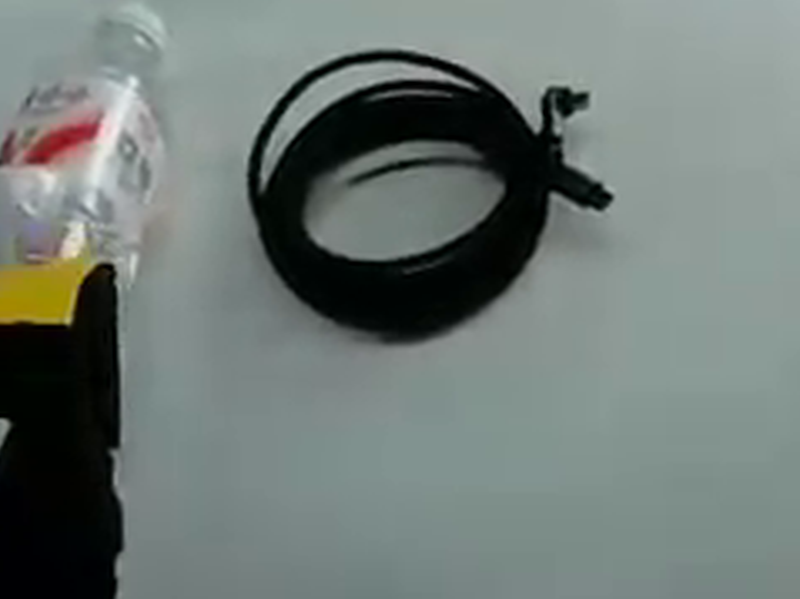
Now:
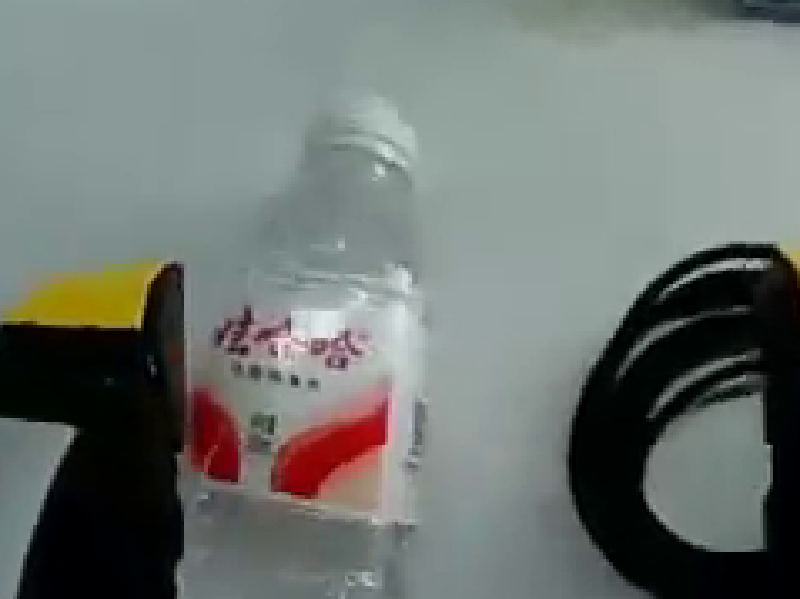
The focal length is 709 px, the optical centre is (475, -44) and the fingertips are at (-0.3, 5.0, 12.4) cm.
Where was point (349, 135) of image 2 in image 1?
[118, 17]
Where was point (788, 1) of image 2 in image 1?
out of view
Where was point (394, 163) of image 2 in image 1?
[150, 39]
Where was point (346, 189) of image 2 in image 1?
[111, 47]
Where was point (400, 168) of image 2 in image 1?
[154, 44]
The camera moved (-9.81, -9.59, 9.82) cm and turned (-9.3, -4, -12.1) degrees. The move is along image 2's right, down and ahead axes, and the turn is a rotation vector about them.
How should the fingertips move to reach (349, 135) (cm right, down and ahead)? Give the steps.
Match in image 1: (118, 17)
Lens distortion: large, but it has little effect on this depth
Without the rotation = (118, 17) rotated by (9.3, 4, 12.1) degrees = (183, -167)
Parallax in y = -167 - 135 = -302 px
Pixels from centre = -167 - (-44) = -123 px
Depth = (focal length × move down - pixels from centre × move ahead) / parallax = (709 × (-9.59) - (-123) × 9.82) / (-302) = (-6799.31 - (-1207.86)) / (-302) = -5591.45 / (-302) = 18.5 cm
Right of the camera ≈ -3.4 cm
Down from the camera ≈ 4.8 cm
From the fingertips = (right, down, depth) - fingertips = (-3.4, 4.8, 18.5) - (-0.3, 5.0, 12.4) = (-3.1, -0.2, 6.1) cm
Between the fingers? no
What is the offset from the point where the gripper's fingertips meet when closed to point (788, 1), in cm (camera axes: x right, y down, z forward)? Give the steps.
Match in image 1: out of view, so can't triangulate
Depth ≈ 28.4 cm
Right of the camera ≈ 13.5 cm
Down from the camera ≈ 1.9 cm
From the fingertips = (right, down, depth) - fingertips = (13.5, 1.9, 28.4) - (-0.3, 5.0, 12.4) = (13.8, -3.1, 16.0) cm
Between the fingers? no
